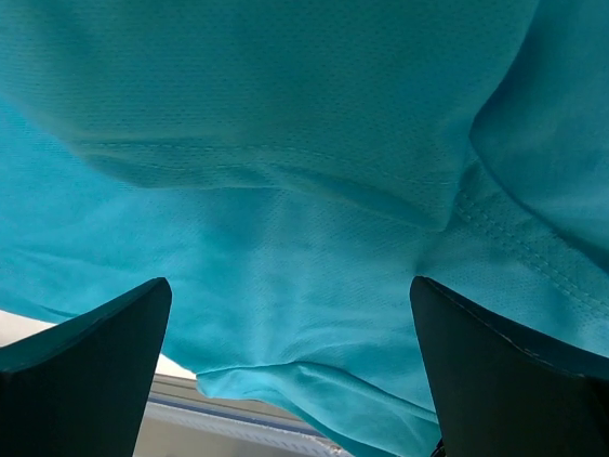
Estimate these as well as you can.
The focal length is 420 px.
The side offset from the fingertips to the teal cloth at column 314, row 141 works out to 0.007 m right.
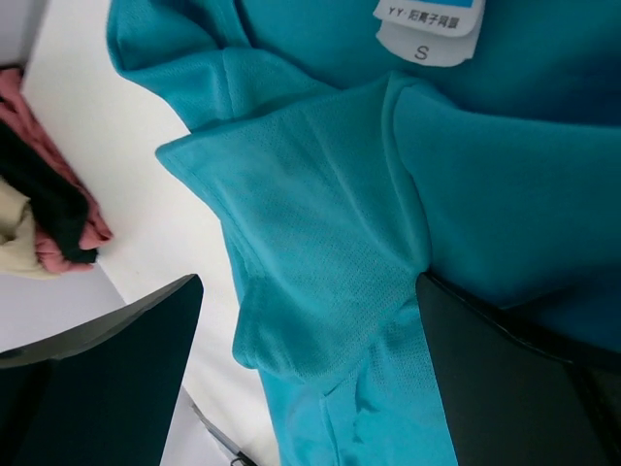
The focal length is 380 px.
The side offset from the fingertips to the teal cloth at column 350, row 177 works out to 0.015 m right.
